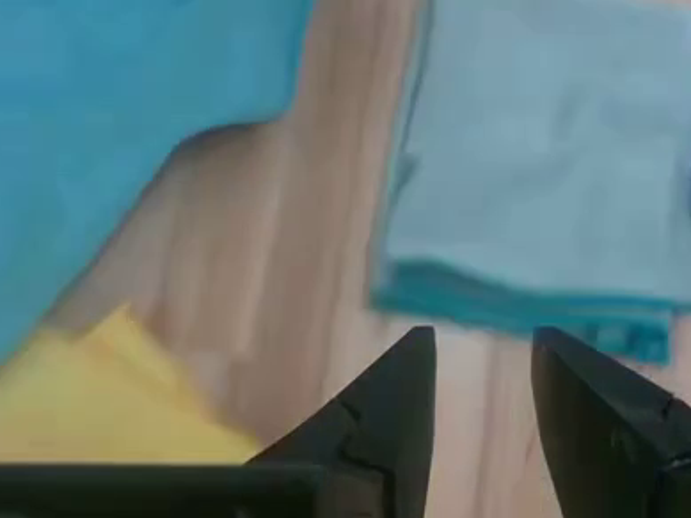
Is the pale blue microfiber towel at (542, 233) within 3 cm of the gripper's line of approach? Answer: No
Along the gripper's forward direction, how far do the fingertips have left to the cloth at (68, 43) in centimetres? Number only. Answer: 18.4
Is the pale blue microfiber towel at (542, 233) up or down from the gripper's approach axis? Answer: down
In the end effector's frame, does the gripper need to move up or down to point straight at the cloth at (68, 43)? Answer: up
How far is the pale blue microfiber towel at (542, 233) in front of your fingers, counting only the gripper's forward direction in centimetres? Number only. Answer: 18.7
